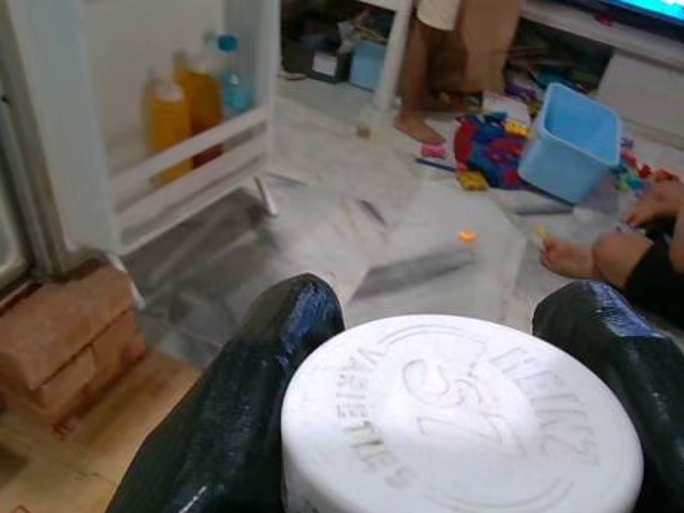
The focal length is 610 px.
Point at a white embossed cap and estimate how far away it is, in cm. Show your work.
Location: (461, 446)
Opposite edges: (283, 477), (643, 477)
Size in pixels = 643 − 283 = 360 px
Real size ≈ 3.5 cm
Distance = focal length × real size / size in pixels = 610 × 3.5 / 360 = 5.9 cm
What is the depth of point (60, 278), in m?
0.88
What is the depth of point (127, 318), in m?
0.95
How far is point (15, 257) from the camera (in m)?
0.82
